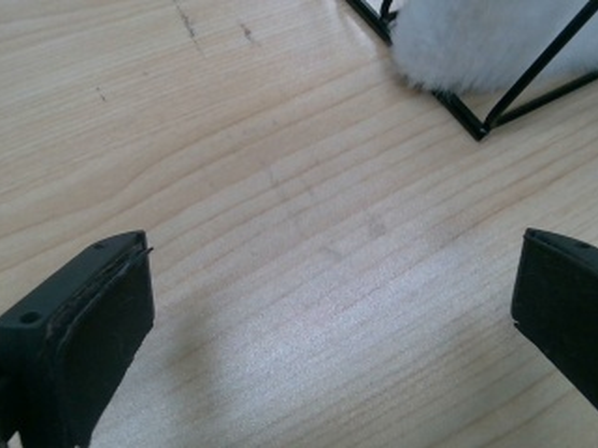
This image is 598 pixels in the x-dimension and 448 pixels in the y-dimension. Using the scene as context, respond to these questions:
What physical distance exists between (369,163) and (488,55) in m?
0.05

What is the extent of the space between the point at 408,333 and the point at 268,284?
0.04m

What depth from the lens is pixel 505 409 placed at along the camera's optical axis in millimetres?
105

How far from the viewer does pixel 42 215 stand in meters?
0.13

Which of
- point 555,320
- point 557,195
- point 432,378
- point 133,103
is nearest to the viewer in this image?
point 555,320

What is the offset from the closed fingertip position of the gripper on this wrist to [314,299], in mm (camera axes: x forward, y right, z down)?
(6, -2, 15)

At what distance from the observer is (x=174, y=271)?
124mm

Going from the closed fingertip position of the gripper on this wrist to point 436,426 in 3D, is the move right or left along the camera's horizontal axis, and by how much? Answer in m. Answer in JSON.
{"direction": "right", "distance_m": 0.028}

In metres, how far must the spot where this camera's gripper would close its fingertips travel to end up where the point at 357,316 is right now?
0.02

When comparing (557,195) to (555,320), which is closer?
(555,320)

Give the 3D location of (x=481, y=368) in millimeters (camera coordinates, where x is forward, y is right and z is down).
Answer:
(109, 49, 39)

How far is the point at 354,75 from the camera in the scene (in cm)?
15.6

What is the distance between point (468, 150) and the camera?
140mm

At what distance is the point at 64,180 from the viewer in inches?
5.52

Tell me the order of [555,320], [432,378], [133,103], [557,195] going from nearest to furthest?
[555,320]
[432,378]
[557,195]
[133,103]

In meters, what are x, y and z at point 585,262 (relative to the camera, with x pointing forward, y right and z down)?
(0.076, 0.053, 0.007)

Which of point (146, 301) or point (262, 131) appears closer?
point (146, 301)

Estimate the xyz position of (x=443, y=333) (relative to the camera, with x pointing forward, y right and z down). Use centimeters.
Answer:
(11.4, 4.0, 3.1)

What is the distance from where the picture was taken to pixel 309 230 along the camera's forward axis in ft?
0.42

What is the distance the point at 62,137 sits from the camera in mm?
148

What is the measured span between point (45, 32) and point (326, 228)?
0.503ft

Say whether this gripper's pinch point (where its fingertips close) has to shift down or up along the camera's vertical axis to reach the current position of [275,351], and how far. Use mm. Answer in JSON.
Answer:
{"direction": "down", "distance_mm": 28}

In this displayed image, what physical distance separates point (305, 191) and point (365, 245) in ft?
0.09

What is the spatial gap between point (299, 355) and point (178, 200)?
0.06 m

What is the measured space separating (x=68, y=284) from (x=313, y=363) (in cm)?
6.8

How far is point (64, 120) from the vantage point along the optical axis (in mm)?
152

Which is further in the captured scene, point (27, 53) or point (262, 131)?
point (27, 53)
